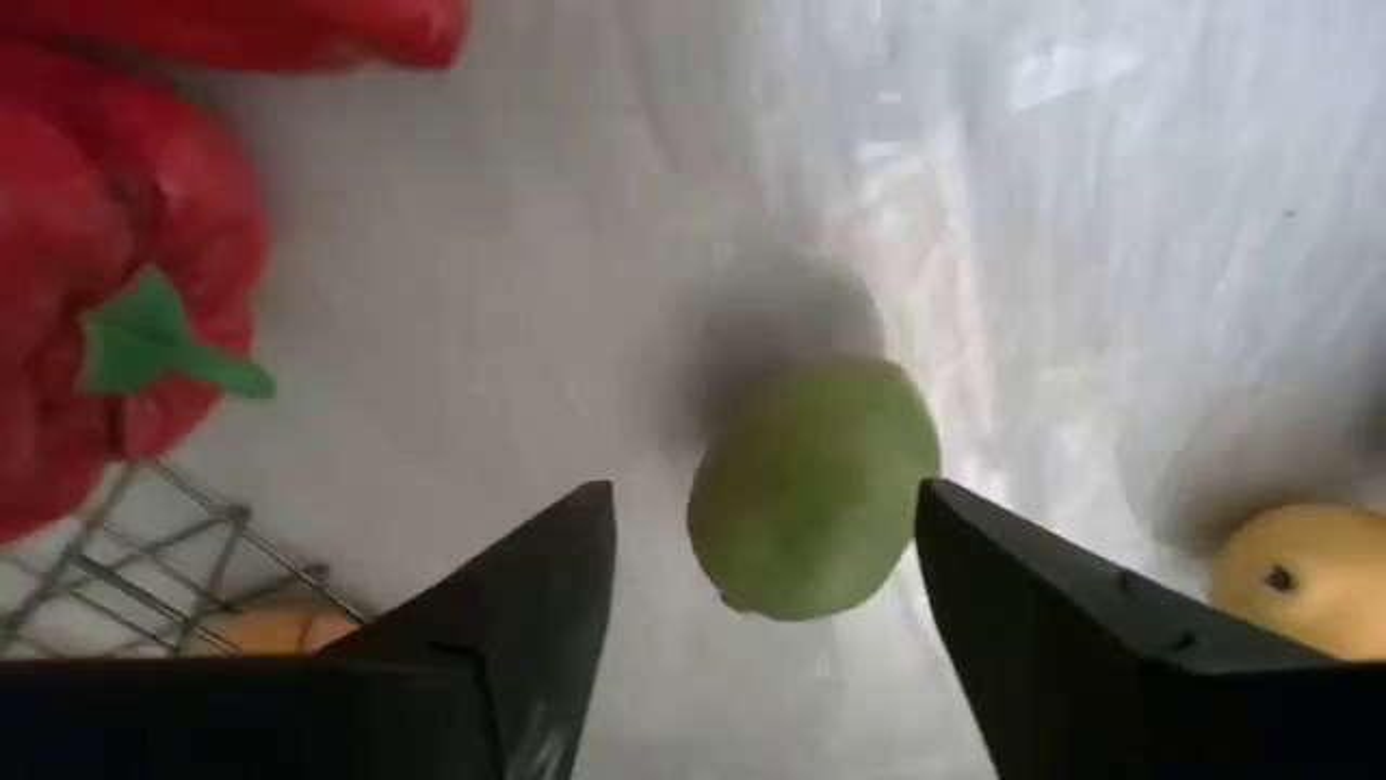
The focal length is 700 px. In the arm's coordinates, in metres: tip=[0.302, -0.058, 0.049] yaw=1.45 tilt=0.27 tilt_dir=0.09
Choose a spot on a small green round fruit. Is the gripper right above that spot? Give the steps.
Small green round fruit: at (813, 486)
Spot straight below the gripper: (727, 323)
Error right in the picture ≈ 0.012 m
Error up in the picture ≈ -0.011 m
Picture right, in the arm's axes = (cos(yaw), sin(yaw)) = (cos(1.45), sin(1.45)) = (0.121, 0.993)
Picture up, in the arm's axes = (-sin(yaw), cos(yaw)) = (-0.993, 0.121)
Move = error right × picture right + error up × picture up = 0.012 × (0.121, 0.993) + (-0.011) × (-0.993, 0.121) = (0.012, 0.011) m
Target = tip + move = (0.302, -0.058) + (0.012, 0.011) = (0.314, -0.047) m
Length of the move = √(0.012² + 0.011²) = 0.016 m
Lined up (within 0.02 m)? 0.016 < 0.02, so yes
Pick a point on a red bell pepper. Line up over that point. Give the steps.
Red bell pepper: at (98, 258)
Spot straight below the gripper: (727, 323)
Error right in the picture ≈ -0.087 m
Error up in the picture ≈ 0.041 m
Picture right, in the arm's axes = (cos(yaw), sin(yaw)) = (cos(1.45), sin(1.45)) = (0.121, 0.993)
Picture up, in the arm's axes = (-sin(yaw), cos(yaw)) = (-0.993, 0.121)
Move = error right × picture right + error up × picture up = -0.087 × (0.121, 0.993) + 0.041 × (-0.993, 0.121) = (-0.051, -0.081) m
Target = tip + move = (0.302, -0.058) + (-0.051, -0.081) = (0.251, -0.139) m
Length of the move = √((-0.051)² + (-0.081)²) = 0.096 m
Lined up already (within 0.02 m)? 0.096 ≥ 0.02, so no
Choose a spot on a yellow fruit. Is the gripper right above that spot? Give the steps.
Yellow fruit: at (1300, 568)
Spot straight below the gripper: (727, 323)
Error right in the picture ≈ 0.144 m
Error up in the picture ≈ -0.059 m
Picture right, in the arm's axes = (cos(yaw), sin(yaw)) = (cos(1.45), sin(1.45)) = (0.121, 0.993)
Picture up, in the arm's axes = (-sin(yaw), cos(yaw)) = (-0.993, 0.121)
Move = error right × picture right + error up × picture up = 0.144 × (0.121, 0.993) + (-0.059) × (-0.993, 0.121) = (0.076, 0.136) m
Target = tip + move = (0.302, -0.058) + (0.076, 0.136) = (0.378, 0.078) m
Length of the move = √(0.076² + 0.136²) = 0.156 m
Lined up (within 0.02 m)? 0.156 ≥ 0.02, so no
